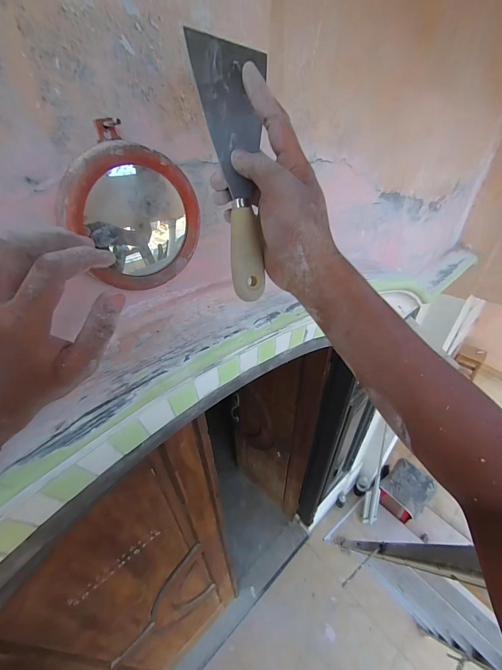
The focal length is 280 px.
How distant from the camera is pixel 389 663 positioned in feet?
5.896

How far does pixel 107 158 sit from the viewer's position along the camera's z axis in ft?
0.822

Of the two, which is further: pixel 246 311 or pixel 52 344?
pixel 246 311

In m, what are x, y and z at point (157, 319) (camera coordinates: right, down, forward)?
(-0.120, -0.020, 0.365)

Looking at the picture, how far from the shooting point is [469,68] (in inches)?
25.17

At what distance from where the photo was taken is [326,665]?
1843mm

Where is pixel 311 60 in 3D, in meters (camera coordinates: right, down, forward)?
(0.077, -0.351, 0.364)

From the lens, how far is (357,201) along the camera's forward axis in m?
0.586

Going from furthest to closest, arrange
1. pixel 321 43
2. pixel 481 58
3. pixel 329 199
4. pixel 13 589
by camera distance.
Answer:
1. pixel 481 58
2. pixel 13 589
3. pixel 329 199
4. pixel 321 43

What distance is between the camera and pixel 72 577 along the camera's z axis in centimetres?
68.5

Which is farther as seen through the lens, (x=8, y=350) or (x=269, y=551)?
(x=269, y=551)

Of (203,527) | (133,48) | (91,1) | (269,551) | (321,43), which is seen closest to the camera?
(91,1)

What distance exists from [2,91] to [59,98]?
0.036 meters

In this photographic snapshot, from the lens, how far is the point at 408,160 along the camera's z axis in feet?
2.122

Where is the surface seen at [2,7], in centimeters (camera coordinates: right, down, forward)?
(-16.5, -21.7, 18.9)

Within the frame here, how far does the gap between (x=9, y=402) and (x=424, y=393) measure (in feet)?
1.026

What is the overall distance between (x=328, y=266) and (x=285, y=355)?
478mm

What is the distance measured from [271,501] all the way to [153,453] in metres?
2.184

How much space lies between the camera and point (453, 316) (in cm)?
138.3

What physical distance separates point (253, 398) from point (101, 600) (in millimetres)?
1242

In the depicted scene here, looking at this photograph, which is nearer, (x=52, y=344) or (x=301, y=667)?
(x=52, y=344)

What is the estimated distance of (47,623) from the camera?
0.694 m

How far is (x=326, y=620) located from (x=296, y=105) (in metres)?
2.852
